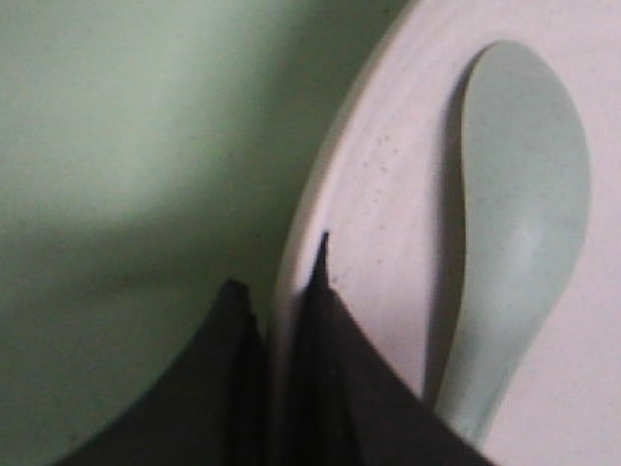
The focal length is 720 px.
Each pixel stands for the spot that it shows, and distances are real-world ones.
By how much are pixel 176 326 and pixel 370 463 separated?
8.3 centimetres

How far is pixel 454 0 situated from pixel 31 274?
0.106 meters

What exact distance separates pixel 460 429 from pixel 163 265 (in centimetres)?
7.5

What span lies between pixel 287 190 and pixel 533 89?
0.208ft

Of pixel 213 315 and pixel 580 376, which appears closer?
pixel 213 315

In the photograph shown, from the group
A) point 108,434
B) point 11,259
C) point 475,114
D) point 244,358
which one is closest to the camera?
point 108,434

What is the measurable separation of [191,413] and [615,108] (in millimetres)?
160

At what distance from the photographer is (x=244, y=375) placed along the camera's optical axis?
4.11 inches

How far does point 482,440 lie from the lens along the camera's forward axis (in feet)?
0.567

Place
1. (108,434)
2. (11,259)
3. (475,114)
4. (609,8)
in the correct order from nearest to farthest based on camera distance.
(108,434) < (11,259) < (475,114) < (609,8)

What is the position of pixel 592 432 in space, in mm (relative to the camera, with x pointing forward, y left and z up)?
(198, -73, -52)

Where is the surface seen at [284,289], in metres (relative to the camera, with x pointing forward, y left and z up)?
(0.122, 0.004, -0.009)

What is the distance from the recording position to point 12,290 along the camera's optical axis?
130 mm

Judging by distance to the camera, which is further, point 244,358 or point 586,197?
point 586,197

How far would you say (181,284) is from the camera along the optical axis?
150 mm

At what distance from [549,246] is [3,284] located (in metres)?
0.119

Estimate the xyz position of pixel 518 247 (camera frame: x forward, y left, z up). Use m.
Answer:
(0.169, -0.047, -0.003)

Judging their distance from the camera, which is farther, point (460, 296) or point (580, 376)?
point (580, 376)

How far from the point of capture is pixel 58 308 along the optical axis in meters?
0.135

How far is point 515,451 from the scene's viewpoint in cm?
18.4

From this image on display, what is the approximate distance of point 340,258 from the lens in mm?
150

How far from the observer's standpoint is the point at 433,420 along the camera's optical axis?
3.31 inches

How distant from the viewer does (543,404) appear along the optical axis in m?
0.188
